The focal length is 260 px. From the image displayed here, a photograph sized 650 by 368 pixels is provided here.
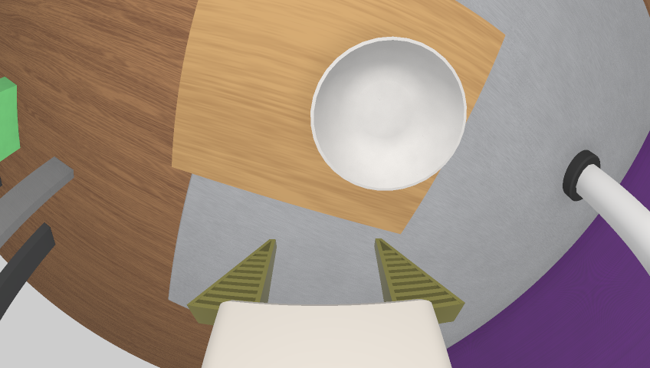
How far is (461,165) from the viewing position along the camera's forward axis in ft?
0.98

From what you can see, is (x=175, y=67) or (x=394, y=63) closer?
(x=394, y=63)

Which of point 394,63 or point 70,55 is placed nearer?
point 394,63

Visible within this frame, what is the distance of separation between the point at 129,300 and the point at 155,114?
1800mm

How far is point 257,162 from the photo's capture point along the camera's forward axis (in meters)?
0.29

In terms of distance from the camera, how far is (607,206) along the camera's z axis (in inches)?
8.53

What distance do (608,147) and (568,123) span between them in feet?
0.53

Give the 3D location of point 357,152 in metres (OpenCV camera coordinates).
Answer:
(0.034, -0.033, 0.274)

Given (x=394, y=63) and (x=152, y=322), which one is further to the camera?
(x=152, y=322)

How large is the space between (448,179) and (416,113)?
0.10 metres

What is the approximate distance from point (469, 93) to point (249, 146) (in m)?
0.26

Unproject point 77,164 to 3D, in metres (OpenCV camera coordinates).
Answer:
(-1.411, -0.111, 1.013)

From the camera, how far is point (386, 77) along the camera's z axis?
24.2 centimetres

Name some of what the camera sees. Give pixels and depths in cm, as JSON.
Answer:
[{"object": "bowl", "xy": [388, 113], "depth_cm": 26.2}]

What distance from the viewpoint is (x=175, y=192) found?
110.0 cm

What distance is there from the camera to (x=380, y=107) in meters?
0.26

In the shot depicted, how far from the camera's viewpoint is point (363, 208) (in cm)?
32.7

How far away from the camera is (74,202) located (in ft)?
3.77
